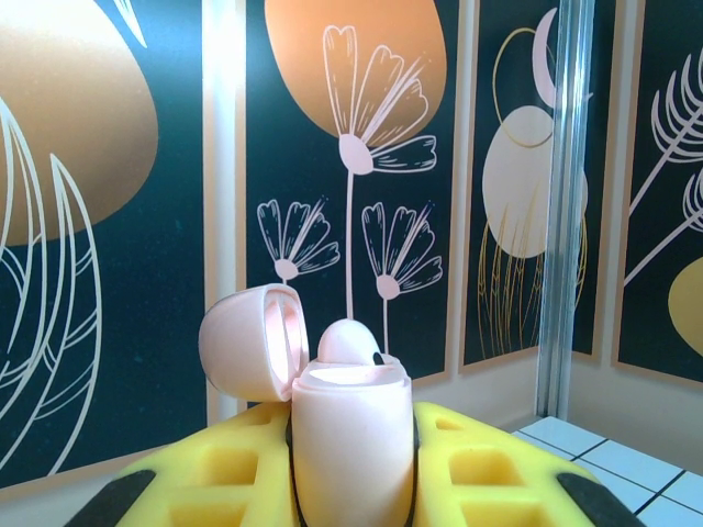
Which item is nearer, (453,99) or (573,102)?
(453,99)

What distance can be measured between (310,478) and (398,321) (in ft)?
1.695

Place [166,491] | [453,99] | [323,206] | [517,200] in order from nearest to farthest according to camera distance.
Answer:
[166,491] < [323,206] < [453,99] < [517,200]

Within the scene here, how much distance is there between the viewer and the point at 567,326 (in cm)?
77.4

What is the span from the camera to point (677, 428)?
2.146 feet

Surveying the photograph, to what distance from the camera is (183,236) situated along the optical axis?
0.411 m

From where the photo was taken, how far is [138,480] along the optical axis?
0.213ft

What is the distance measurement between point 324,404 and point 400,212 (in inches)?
20.00

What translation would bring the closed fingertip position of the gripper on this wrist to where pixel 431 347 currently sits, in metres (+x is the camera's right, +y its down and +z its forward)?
(0.116, 0.083, 0.529)

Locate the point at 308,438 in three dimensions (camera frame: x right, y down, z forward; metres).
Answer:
(-0.007, 0.029, 0.073)

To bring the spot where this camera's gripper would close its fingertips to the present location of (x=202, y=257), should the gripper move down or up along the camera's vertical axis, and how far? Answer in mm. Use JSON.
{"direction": "up", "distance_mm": 42}

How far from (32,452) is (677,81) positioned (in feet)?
2.951

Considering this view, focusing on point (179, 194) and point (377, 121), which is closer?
point (179, 194)

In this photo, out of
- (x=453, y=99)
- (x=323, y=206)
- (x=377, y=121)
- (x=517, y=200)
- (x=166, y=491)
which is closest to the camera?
(x=166, y=491)

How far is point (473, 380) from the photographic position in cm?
68.7

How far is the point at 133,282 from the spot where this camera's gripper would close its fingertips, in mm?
355

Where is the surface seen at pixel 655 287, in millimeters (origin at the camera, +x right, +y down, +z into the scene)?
(475, 33, 668)

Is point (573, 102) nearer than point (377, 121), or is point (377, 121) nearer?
point (377, 121)

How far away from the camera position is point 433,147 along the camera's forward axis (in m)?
0.588

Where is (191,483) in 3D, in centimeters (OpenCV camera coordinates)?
(-2.4, 3.3, 6.6)

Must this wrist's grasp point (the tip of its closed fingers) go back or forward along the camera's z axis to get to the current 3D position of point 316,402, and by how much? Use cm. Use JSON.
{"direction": "back", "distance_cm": 2.3}

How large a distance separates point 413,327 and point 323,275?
16.8cm

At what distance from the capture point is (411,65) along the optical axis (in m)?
0.552

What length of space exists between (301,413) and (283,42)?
0.461 metres

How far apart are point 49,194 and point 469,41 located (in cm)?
55.6

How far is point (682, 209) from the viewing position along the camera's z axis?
63.4cm

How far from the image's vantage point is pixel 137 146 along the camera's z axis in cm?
38.1
